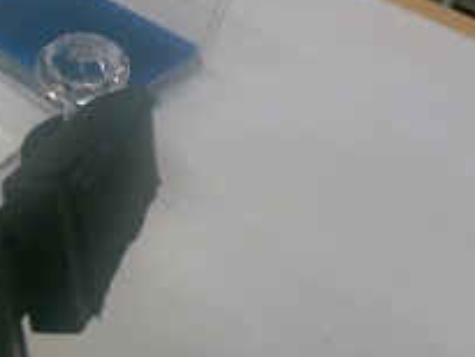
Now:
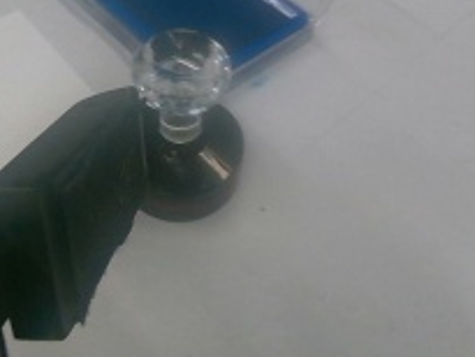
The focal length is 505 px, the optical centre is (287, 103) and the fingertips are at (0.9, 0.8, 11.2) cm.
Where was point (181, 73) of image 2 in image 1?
[83, 69]
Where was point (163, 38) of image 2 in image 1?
[61, 42]
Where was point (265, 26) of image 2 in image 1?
[156, 57]
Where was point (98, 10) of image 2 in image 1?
out of view
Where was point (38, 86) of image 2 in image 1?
out of view
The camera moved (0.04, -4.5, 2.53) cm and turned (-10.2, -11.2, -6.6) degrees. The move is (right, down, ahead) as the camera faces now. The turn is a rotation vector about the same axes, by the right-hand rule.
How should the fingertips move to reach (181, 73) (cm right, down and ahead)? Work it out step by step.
In image 1: (83, 69)
Lens distortion: small
Without the rotation = (83, 69) rotated by (10.2, 11.2, 6.6) degrees = (196, -36)
Shift in y = -36 − 73 = -109 px
Pixels from centre = -36 − 103 = -139 px
Depth = (focal length × move down − pixels from centre × move ahead) / shift = (505 × (-4.5) − (-139) × 2.53) / (-109) = (-2272.5 − (-351.67)) / (-109) = -1920.83 / (-109) = 17.6 cm
Right of the camera = (x − centre x) × depth / focal length = (181 − 287) × 17.6 / 505 = -3.7 cm
Down from the camera = (y − centre y) × depth / focal length = (73 − 103) × 17.6 / 505 = -1.0 cm
From the fingertips = (right, down, depth) − fingertips = (-3.7, -1.0, 17.6) − (0.9, 0.8, 11.2) = (-4.6, -1.8, 6.4) cm
Between the fingers? no
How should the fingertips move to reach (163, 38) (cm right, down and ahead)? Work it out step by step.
In image 1: (61, 42)
Lens distortion: small
Without the rotation = (61, 42) rotated by (10.2, 11.2, 6.6) degrees = (178, -65)
Shift in y = -65 − 38 = -103 px
Pixels from centre = -65 − 103 = -168 px
Depth = (focal length × move down − pixels from centre × move ahead) / shift = (505 × (-4.5) − (-168) × 2.53) / (-103) = (-2272.5 − (-425.04)) / (-103) = -1847.46 / (-103) = 17.9 cm
Right of the camera = (x − centre x) × depth / focal length = (163 − 287) × 17.9 / 505 = -4.4 cm
Down from the camera = (y − centre y) × depth / focal length = (38 − 103) × 17.9 / 505 = -2.3 cm
From the fingertips = (right, down, depth) − fingertips = (-4.4, -2.3, 17.9) − (0.9, 0.8, 11.2) = (-5.3, -3.1, 6.7) cm
Between the fingers? no
